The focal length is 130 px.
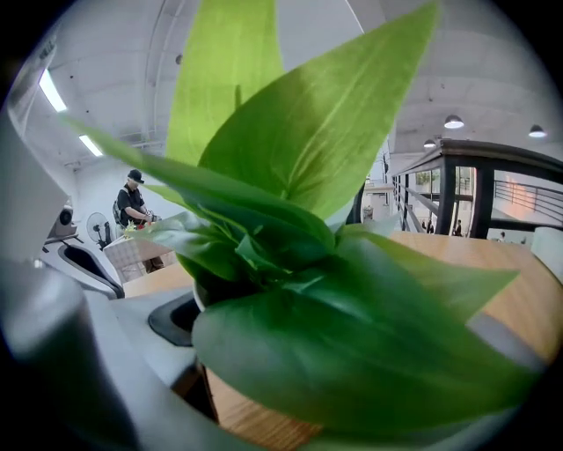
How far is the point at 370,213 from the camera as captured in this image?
8.113 ft

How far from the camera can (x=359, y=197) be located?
0.96 m

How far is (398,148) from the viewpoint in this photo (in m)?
4.45
